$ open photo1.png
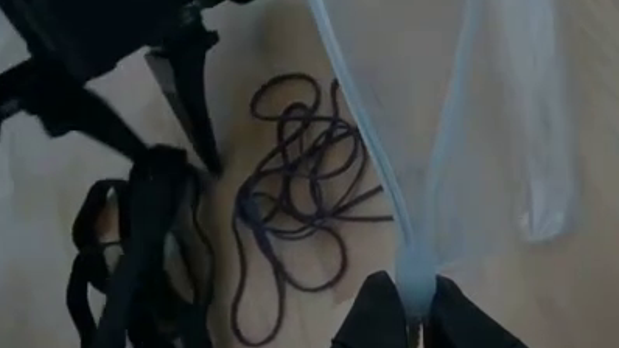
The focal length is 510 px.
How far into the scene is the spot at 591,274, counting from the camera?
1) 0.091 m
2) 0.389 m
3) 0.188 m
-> 3
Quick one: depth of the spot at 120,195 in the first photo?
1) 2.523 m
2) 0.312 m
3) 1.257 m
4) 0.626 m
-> 2
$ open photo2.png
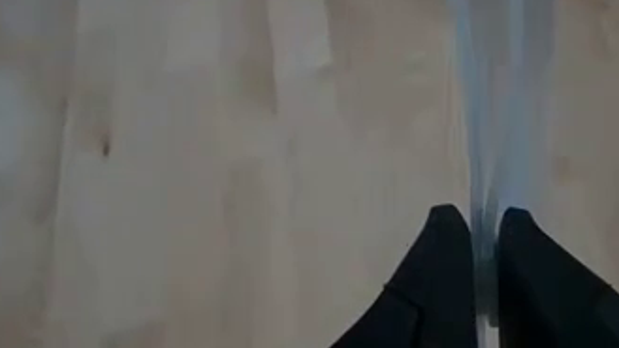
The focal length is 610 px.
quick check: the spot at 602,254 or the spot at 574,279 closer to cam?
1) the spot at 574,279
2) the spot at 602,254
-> 1
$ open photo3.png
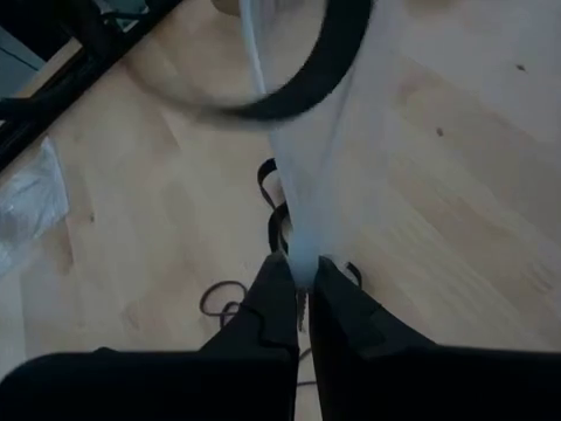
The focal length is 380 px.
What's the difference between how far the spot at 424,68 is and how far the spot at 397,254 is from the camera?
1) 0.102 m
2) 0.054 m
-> 2
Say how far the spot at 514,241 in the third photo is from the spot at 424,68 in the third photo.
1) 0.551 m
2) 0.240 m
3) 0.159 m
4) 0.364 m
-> 3
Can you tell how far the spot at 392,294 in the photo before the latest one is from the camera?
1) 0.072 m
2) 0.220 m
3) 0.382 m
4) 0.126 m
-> 1
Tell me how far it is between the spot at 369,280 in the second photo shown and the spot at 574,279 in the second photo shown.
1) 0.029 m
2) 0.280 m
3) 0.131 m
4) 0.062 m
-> 2
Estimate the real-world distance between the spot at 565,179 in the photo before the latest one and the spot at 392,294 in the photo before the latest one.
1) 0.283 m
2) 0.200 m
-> 1
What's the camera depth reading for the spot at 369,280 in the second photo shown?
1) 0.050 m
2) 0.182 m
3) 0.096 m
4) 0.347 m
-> 4
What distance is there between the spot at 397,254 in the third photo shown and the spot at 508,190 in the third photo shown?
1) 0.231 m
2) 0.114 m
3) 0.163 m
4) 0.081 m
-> 4
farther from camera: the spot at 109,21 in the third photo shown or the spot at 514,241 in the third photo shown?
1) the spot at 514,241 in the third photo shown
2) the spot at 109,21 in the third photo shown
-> 2
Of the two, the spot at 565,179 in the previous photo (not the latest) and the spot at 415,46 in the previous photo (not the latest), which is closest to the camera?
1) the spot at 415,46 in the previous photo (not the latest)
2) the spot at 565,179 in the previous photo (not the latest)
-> 2
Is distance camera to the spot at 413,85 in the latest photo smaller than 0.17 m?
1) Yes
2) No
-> 2
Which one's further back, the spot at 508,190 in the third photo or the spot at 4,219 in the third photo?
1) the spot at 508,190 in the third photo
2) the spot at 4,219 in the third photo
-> 2
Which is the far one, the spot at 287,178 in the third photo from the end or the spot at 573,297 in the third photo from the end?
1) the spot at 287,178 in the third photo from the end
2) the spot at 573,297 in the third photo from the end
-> 1
